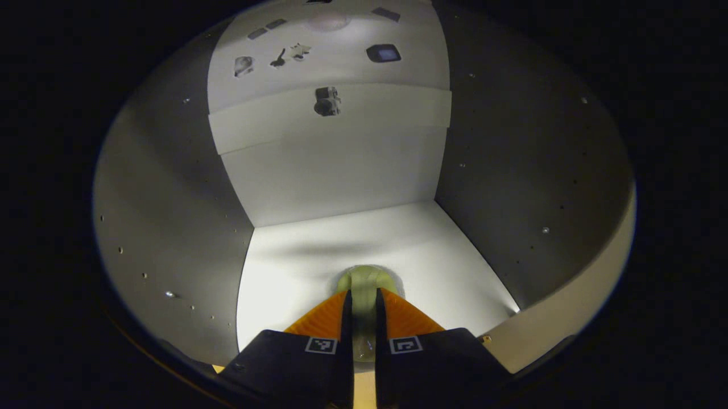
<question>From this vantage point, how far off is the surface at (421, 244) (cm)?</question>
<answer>I'd say 25.2 cm.</answer>
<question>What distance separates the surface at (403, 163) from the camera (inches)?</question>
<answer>The depth is 11.0 in.</answer>
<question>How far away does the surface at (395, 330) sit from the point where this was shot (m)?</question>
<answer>About 0.076 m from the camera.</answer>
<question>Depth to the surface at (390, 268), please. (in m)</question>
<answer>I'd estimate 0.220 m.</answer>
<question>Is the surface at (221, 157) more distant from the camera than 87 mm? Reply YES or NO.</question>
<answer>YES.</answer>
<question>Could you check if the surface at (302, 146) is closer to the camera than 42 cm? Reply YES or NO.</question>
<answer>YES.</answer>
